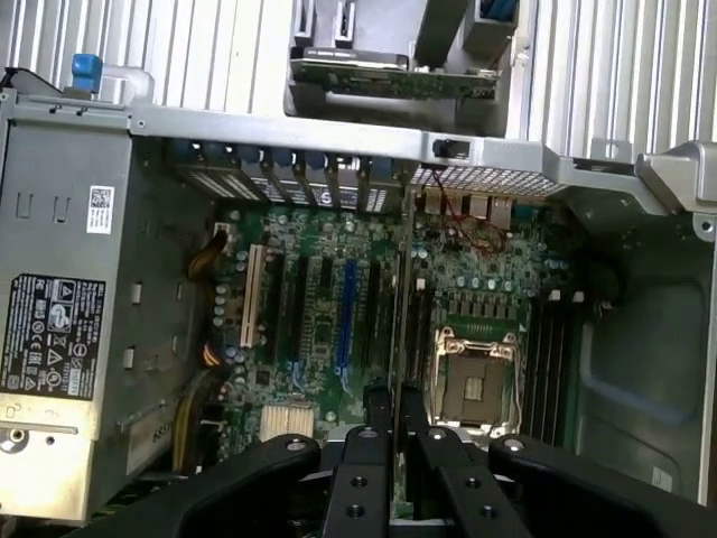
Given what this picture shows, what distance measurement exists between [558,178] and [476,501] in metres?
0.220

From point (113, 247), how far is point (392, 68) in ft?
0.752

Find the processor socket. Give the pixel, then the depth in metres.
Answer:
(476, 380), 0.380 metres

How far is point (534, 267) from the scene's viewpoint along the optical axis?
1.265 feet

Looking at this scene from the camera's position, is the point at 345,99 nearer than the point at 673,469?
No

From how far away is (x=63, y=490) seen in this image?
0.231m

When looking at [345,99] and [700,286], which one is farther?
[345,99]

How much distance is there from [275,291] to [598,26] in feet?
1.292

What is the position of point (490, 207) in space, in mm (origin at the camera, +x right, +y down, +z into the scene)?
(108, -54, 358)

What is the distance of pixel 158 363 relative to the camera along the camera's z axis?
0.299 metres

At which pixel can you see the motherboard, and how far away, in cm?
(325, 325), 38.1 cm

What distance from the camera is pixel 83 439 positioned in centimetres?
23.2

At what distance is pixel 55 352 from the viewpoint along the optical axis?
23.2 centimetres

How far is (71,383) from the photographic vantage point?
0.232 metres

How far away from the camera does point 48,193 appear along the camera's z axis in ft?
0.771

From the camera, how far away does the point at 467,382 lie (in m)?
0.380

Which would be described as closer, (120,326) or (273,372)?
(120,326)

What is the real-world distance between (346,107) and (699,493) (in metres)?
0.373

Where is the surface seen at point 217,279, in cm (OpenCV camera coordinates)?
(-12.1, 0.5, 38.1)

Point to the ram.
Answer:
(400, 325)
